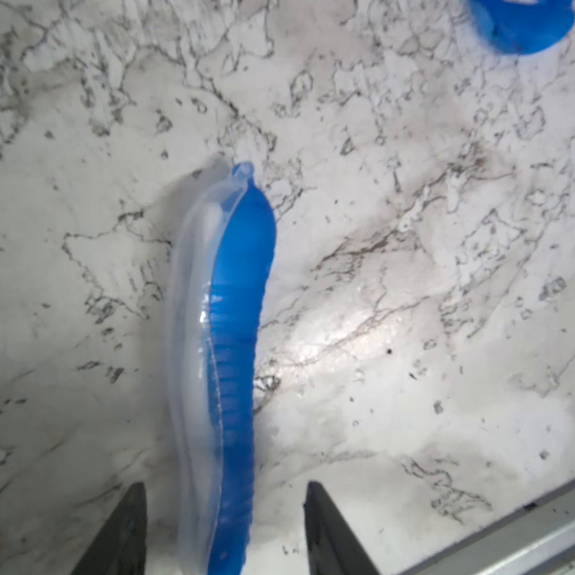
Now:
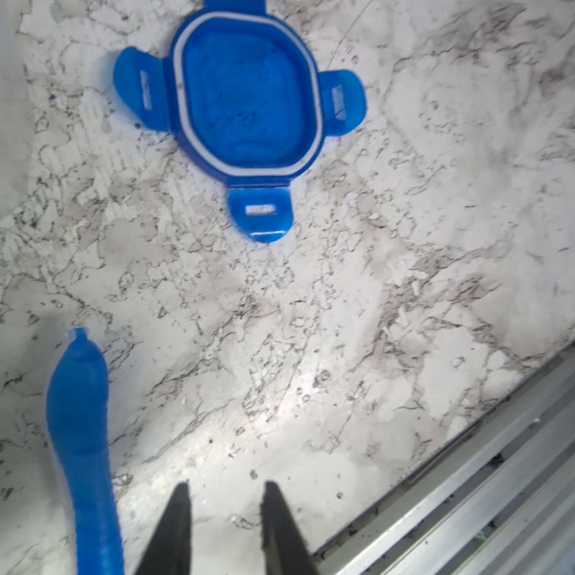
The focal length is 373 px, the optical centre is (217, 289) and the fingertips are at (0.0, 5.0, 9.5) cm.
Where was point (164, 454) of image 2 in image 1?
[325, 358]
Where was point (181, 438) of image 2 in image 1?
[350, 339]
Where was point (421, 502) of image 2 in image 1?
out of view
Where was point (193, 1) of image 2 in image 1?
out of view
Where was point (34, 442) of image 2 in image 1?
[154, 310]
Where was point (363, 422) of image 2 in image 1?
out of view
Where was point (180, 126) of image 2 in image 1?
out of view
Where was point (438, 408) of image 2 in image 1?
out of view
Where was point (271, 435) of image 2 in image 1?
[470, 357]
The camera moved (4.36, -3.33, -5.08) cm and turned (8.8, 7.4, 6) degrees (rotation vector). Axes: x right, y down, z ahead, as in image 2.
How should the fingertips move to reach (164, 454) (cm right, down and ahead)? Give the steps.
In image 1: (325, 358)
Lens distortion: small
With the camera's turn undone = (325, 358) rotated by (-8.8, -7.4, -6) degrees = (287, 407)
Parallax in x = 287 − 164 = 123 px
Pixels from centre = 287 − 217 = 70 px
Depth = (focal length × move right − pixels from centre × move ahead) / parallax = (373 × 4.36 − 70 × (-5.08)) / 123 = (1626.28 − (-355.6)) / 123 = 1981.88 / 123 = 16.1 cm
Right of the camera ≈ -2.3 cm
Down from the camera ≈ 6.7 cm
From the fingertips = (right, down, depth) − fingertips = (-2.3, 6.7, 16.1) − (0.0, 5.0, 9.5) = (-2.3, 1.7, 6.6) cm
If I closed now, would that point be between the fingertips? no
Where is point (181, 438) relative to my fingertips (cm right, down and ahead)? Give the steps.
In image 1: (350, 339)
Lens distortion: small
With the camera's turn undone = (350, 339) rotated by (-8.8, -7.4, -6) degrees = (308, 384)
Parallax in x = 308 − 181 = 127 px
Pixels from centre = 308 − 217 = 91 px
Depth = (focal length × move right − pixels from centre × move ahead) / parallax = (373 × 4.36 − 91 × (-5.08)) / 127 = (1626.28 − (-462.28)) / 127 = 2088.56 / 127 = 16.4 cm
Right of the camera ≈ -1.6 cm
Down from the camera ≈ 6.2 cm
From the fingertips = (right, down, depth) − fingertips = (-1.6, 6.2, 16.4) − (0.0, 5.0, 9.5) = (-1.6, 1.2, 6.9) cm
If I closed now, would that point be between the fingertips? no
